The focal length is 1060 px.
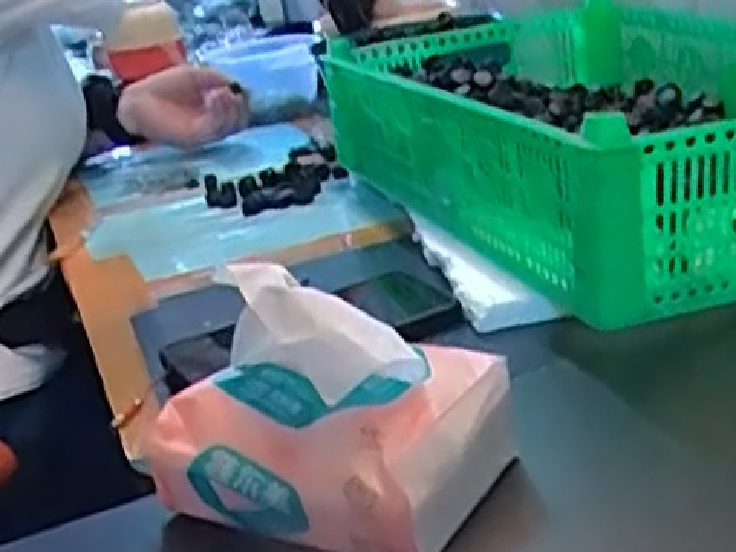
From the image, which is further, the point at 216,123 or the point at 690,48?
the point at 216,123

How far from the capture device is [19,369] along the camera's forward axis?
947mm

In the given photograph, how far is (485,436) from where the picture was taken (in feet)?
1.489

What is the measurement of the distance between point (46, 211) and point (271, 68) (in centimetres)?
40.2

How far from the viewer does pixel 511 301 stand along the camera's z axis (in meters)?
0.611

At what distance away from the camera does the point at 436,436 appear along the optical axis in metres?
0.425

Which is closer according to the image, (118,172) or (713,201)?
(713,201)

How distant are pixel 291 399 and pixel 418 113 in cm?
33.6

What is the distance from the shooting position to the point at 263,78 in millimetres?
1285

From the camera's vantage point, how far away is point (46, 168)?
97.6cm

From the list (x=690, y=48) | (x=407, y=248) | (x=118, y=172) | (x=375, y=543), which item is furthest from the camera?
(x=118, y=172)

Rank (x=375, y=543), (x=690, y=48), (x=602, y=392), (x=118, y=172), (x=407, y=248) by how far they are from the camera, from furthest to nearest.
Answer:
(x=118, y=172), (x=690, y=48), (x=407, y=248), (x=602, y=392), (x=375, y=543)

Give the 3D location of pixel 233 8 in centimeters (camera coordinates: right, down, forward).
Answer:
(-27.3, -54.5, 217.8)

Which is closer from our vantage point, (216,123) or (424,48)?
(424,48)

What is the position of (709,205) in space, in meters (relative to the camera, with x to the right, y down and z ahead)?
(0.182, -0.038, 0.560)

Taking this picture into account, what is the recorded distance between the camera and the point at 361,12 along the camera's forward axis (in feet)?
4.045

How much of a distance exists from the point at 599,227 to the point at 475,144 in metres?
0.159

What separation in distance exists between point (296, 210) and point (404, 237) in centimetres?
16.6

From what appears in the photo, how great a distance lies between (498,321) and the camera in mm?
615

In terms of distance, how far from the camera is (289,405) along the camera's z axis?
449 mm

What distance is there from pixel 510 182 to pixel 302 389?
0.823 feet

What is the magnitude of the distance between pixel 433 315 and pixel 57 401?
0.458 m

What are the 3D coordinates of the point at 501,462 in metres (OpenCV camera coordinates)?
(0.059, 0.082, 0.464)
